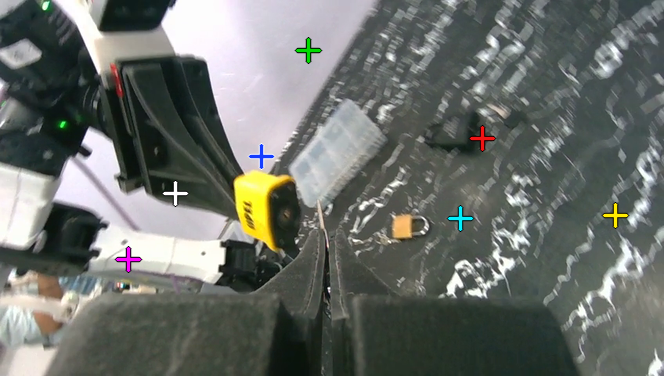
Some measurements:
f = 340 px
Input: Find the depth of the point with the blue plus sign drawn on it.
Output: 910 millimeters
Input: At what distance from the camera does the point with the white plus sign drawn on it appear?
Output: 264 millimeters
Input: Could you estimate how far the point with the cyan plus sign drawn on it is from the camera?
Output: 477 millimeters
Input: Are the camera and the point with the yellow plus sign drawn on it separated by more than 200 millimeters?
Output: Yes
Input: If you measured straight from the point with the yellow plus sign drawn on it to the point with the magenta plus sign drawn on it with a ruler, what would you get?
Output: 638 millimeters
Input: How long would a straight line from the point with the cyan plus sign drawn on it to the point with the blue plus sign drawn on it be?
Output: 584 millimeters
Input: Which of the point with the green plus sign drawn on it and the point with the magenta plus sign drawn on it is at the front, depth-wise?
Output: The point with the magenta plus sign drawn on it
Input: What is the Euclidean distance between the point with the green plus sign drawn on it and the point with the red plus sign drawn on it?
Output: 520 millimeters
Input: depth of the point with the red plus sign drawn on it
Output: 498 millimeters
